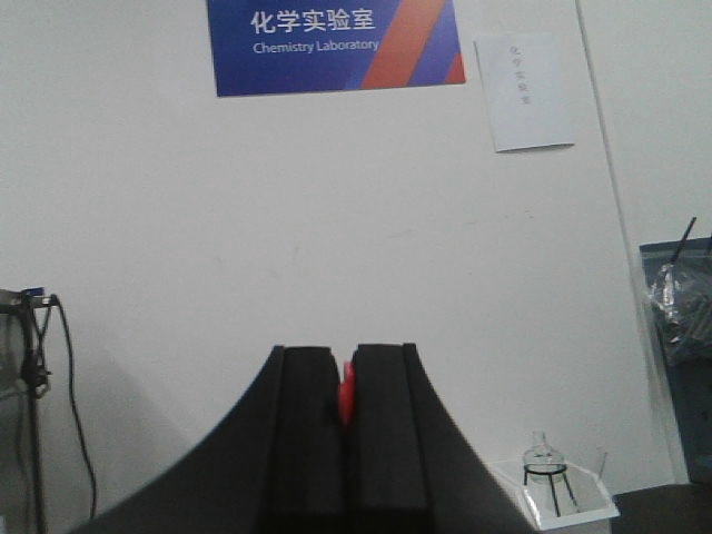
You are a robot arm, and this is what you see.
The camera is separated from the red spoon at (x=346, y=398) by 9.2 cm.
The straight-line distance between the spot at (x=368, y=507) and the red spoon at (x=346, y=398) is 2.4 cm.
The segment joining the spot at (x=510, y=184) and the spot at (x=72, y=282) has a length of 99.4 cm.
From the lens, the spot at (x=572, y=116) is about 134.4 cm away.
